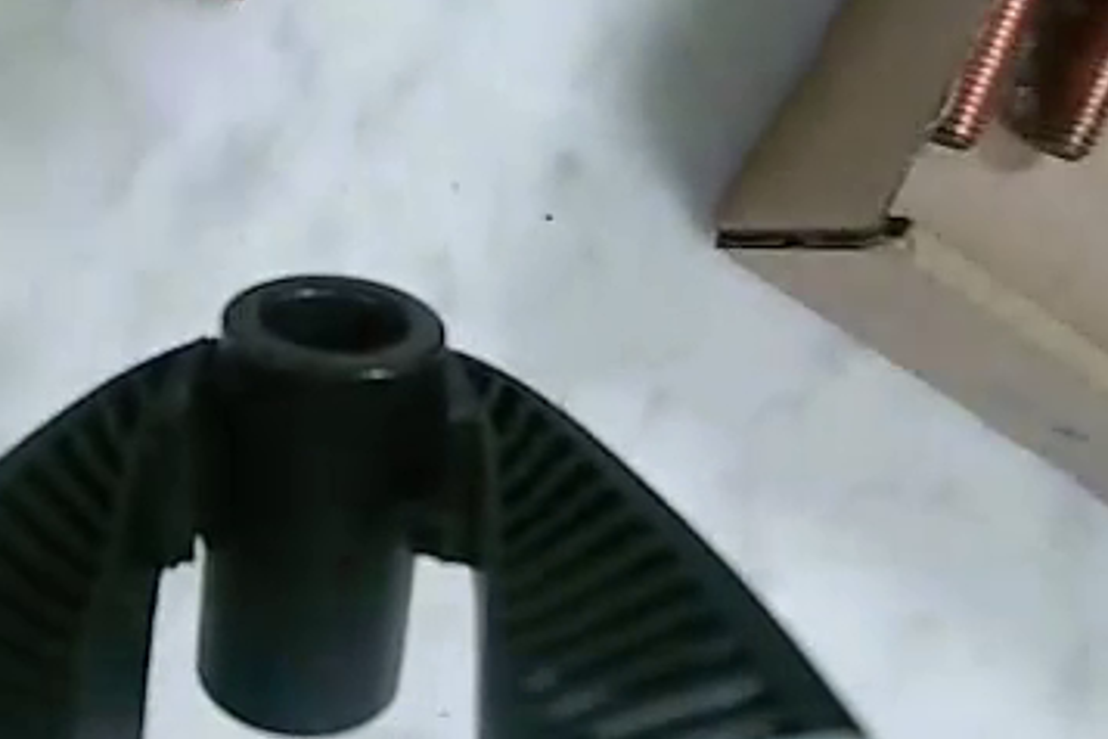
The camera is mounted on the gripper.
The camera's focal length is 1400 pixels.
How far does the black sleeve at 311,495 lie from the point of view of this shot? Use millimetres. The depth of the black sleeve at 311,495 is 119 mm.
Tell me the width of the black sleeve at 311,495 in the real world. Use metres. From the image, the width of the black sleeve at 311,495 is estimated at 0.020 m.
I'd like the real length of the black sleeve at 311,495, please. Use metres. The object referred to as the black sleeve at 311,495 is roughly 0.041 m long.
